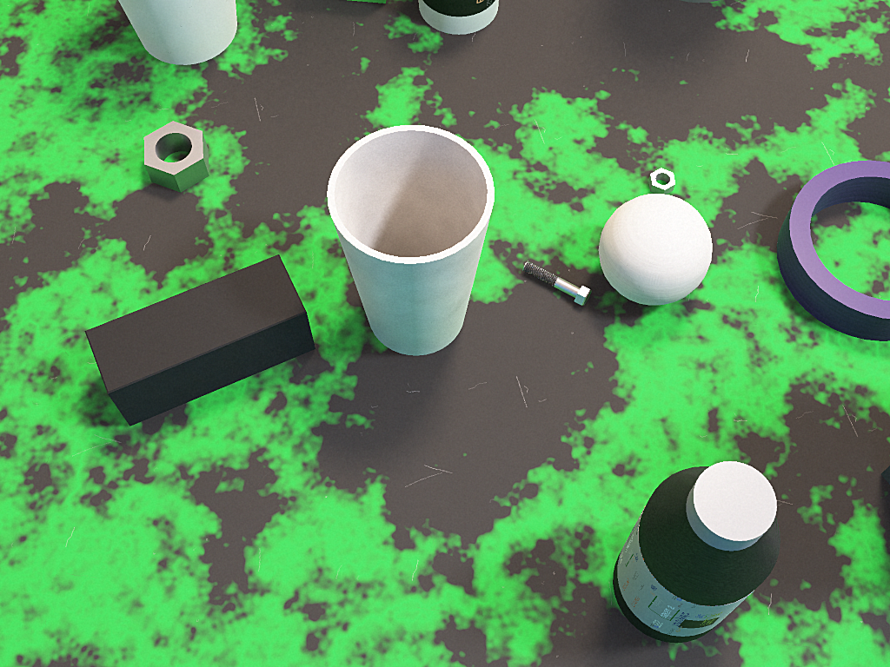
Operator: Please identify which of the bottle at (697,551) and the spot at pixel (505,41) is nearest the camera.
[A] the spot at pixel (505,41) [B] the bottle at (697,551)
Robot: B
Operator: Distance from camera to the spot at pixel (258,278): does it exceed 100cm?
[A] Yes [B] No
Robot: B
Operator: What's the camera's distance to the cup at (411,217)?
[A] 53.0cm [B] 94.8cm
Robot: A
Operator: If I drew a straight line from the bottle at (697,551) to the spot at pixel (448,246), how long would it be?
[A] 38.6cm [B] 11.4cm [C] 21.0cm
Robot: C
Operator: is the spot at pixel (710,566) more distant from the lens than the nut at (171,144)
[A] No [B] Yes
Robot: A
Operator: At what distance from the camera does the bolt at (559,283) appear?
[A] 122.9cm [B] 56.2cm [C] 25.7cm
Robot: B
